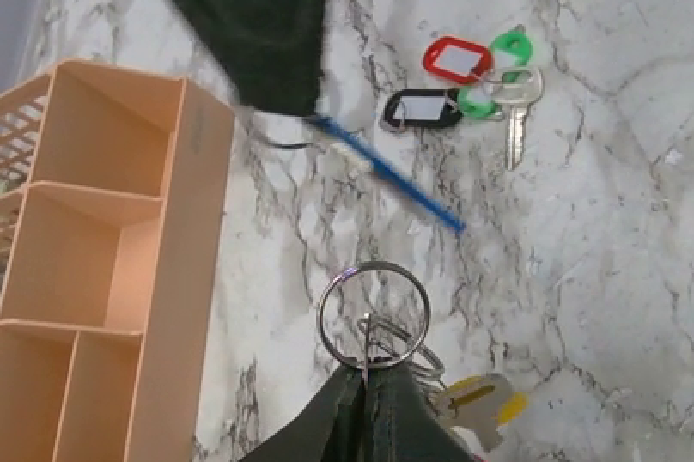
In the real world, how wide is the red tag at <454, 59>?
23 millimetres
